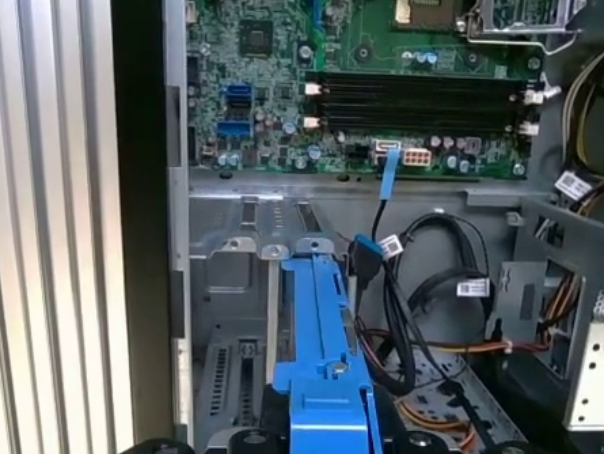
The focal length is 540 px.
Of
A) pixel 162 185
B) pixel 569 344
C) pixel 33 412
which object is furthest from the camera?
pixel 33 412

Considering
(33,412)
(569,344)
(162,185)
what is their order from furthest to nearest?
(33,412) > (569,344) > (162,185)

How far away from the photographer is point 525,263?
1.192 ft

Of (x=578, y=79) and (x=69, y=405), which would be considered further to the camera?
(x=69, y=405)

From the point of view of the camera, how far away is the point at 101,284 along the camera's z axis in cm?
40.3

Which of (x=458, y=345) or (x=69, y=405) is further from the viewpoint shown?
(x=69, y=405)

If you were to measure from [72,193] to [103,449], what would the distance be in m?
0.214

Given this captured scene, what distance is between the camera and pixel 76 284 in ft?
1.318

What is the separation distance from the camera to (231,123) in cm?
36.3

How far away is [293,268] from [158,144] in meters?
0.076

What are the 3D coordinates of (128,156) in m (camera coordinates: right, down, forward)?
(-0.069, -0.028, 0.213)

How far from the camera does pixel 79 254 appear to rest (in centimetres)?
39.5

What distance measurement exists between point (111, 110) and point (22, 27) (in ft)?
0.253

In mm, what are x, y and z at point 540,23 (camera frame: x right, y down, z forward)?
(154, -130, 354)

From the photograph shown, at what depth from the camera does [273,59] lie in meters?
0.359

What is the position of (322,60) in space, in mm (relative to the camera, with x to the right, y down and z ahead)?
(13, -110, 362)

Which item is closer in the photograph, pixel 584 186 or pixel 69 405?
pixel 584 186

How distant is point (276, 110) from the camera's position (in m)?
0.367

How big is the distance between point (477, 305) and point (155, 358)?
0.279 meters

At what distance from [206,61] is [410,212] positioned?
0.592 ft

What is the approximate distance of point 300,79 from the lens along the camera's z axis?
0.364m

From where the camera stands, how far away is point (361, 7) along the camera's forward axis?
357 millimetres

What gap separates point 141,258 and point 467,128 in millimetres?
251
